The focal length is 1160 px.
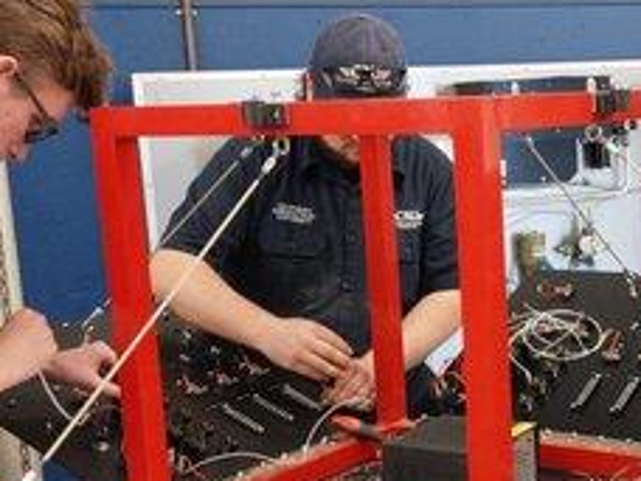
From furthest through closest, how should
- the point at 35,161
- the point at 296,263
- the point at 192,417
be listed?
the point at 35,161, the point at 296,263, the point at 192,417

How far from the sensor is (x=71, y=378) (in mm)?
1796

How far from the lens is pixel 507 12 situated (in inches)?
146

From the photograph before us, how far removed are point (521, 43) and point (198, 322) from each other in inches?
77.8

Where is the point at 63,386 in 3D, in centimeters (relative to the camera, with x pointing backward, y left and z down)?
(-206, 43, 25)

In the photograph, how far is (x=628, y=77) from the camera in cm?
373

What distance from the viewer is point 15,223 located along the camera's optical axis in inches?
132

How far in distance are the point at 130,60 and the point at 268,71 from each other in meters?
0.37

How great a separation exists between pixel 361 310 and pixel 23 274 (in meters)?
1.41

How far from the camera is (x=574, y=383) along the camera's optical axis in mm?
1960

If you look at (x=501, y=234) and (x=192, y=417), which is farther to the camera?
(x=192, y=417)

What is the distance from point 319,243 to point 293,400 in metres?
0.37

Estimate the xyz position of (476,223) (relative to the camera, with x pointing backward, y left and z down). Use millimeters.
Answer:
(-1255, -168, -19)

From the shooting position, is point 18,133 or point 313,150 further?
point 313,150

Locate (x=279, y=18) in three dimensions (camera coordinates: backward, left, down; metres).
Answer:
(-3.50, 0.11, -0.64)

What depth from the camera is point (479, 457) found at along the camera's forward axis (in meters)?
1.31

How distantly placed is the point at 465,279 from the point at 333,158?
1.04 metres

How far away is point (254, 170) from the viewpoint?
2295mm

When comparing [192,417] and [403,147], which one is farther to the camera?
[403,147]

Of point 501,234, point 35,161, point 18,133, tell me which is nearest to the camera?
point 501,234

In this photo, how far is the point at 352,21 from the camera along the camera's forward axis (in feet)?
7.25

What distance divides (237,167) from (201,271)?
0.73ft

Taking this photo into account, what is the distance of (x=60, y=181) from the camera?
3.37 meters
